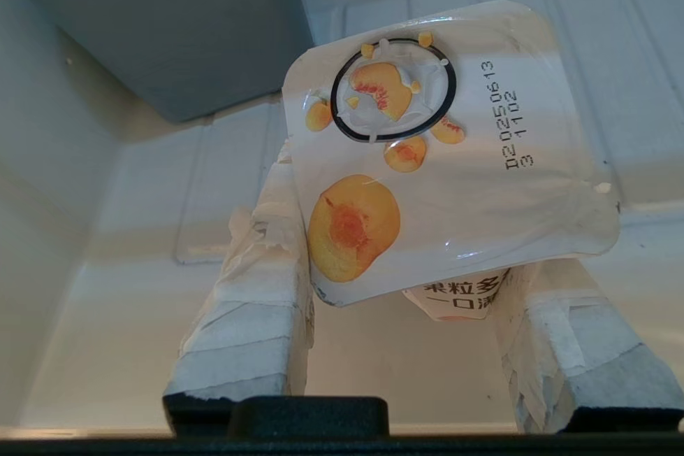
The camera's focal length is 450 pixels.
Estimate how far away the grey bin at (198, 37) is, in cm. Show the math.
Actual size ≈ 11.8 cm
Edge pixels: (71, 37), (310, 37)
Size in pixels = 310 - 71 = 239 px
Depth = focal length · actual size / size in pixels = 450 · 11.8 / 239 = 22.2 cm
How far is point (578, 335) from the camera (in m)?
0.082
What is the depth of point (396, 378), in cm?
18.6
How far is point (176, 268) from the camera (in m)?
0.233
